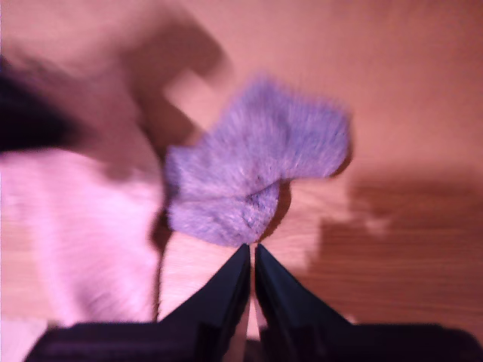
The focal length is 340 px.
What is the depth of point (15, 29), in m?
0.346
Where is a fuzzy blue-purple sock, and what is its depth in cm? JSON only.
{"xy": [256, 173], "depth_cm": 23.5}
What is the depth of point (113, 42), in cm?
33.1
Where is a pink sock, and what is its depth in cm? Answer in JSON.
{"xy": [84, 234], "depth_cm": 26.4}
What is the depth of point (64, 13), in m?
0.347
